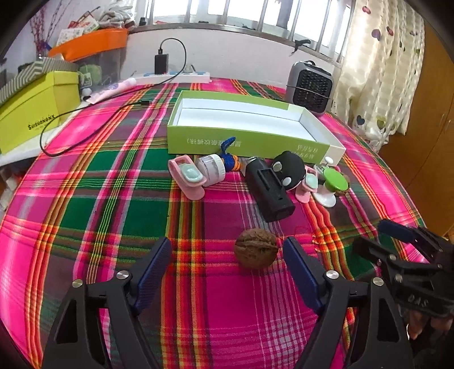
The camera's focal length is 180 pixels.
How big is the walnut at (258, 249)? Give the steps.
Physical size ≈ 2.9 cm
Opposite edges: (235, 241), (276, 256)
Size in pixels = √((276 - 235)² + (256 - 241)²) = 44 px
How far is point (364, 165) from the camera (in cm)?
26.8
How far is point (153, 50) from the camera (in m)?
0.450
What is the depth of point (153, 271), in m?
0.079
